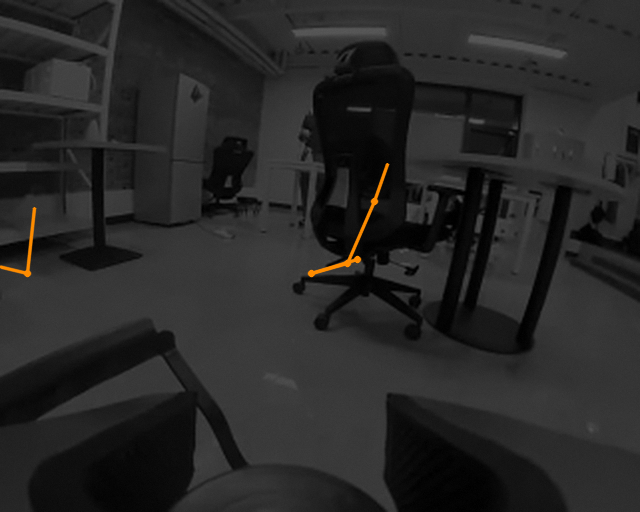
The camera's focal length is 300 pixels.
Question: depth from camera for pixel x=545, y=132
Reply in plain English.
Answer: The estimated depth of pixel x=545, y=132 from the camera is 3.87 meters.

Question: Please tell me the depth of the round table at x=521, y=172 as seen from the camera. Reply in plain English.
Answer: Along the camera's viewing axis, the round table at x=521, y=172 is 0.95 meters out.

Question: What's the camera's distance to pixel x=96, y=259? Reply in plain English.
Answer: From the look of it, pixel x=96, y=259 is 1.56 meters from the camera.

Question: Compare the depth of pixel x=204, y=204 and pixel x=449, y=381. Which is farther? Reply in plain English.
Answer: Of pixel x=204, y=204 and pixel x=449, y=381, the camera is farther from pixel x=204, y=204.

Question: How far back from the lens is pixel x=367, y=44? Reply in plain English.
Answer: The photo places pixel x=367, y=44 at a depth of 0.99 meters.

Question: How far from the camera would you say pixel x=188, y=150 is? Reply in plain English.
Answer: From the lens, pixel x=188, y=150 is about 2.80 meters away.

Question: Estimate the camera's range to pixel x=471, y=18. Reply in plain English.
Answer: The scene depth at pixel x=471, y=18 is 2.96 meters.

